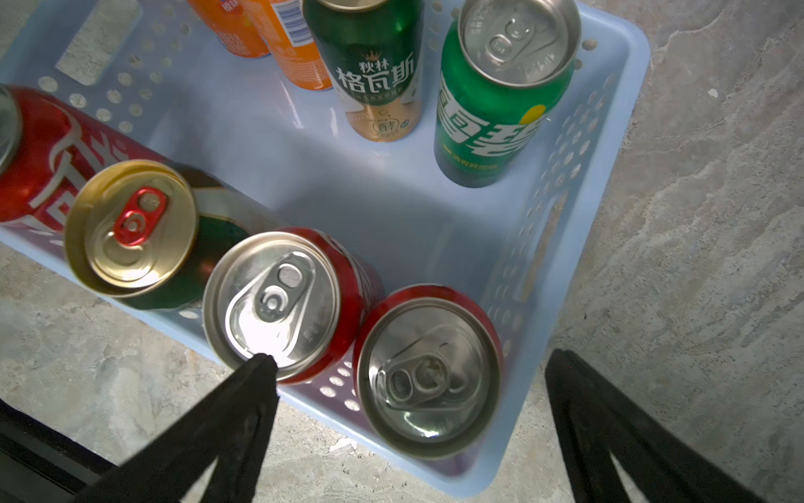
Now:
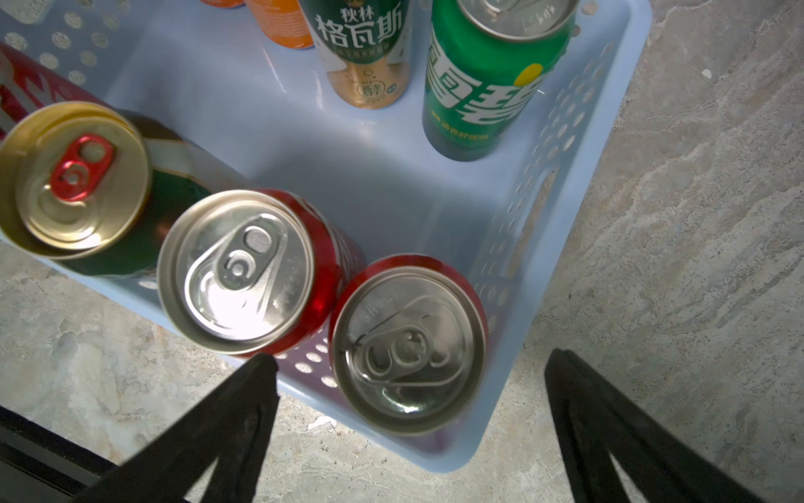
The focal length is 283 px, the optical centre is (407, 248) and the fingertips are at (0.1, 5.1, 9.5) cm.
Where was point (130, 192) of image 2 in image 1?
[180, 236]
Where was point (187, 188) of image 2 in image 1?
[226, 229]
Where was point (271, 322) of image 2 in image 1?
[302, 350]
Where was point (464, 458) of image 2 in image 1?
[484, 482]
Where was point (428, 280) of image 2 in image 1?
[445, 310]
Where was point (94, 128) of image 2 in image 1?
[150, 181]
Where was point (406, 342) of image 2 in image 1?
[425, 369]
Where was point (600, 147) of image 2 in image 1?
[608, 169]
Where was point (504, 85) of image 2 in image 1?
[510, 124]
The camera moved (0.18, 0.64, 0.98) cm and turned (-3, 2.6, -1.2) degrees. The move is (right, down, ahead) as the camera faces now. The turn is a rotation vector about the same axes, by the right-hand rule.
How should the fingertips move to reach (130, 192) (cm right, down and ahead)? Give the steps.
Same point in image 1: (180, 236)
Lens distortion: small
Corrected for the turn = (180, 236) rotated by (3, -2.6, 1.2) degrees = (158, 215)
Disparity in x = 158 - 130 = 28 px
Pixels from centre = 158 - 407 = -249 px
Depth = (focal length * move right - pixels from centre * move ahead) / disparity = (283 * 0.18 - (-249) * 0.98) / 28 = (50.94 - (-244.02)) / 28 = 294.96 / 28 = 10.5 cm
Right of the camera: about -10.3 cm
Down from the camera: about -1.9 cm
Offset = (right, down, depth) - fingertips = (-10.3, -1.9, 10.5) - (0.1, 5.1, 9.5) = (-10.4, -7.0, 1.0) cm
Would the fingertips close on that exact spot? no
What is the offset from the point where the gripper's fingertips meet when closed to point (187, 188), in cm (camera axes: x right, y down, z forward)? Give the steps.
Same point in image 1: (226, 229)
Lens distortion: small, but non-square pixels can throw off triangulation
Depth: about 12.2 cm
Right of the camera: about -9.5 cm
Down from the camera: about -2.4 cm
Offset = (right, down, depth) - fingertips = (-9.5, -2.4, 12.2) - (0.1, 5.1, 9.5) = (-9.6, -7.5, 2.7) cm
Would the fingertips close on that exact spot? no
